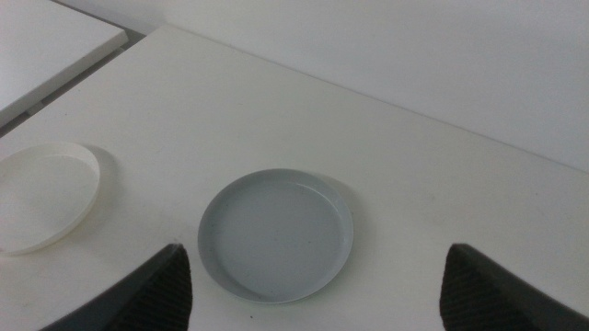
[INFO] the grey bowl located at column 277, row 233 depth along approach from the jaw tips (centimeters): 35.3
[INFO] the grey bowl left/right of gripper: left
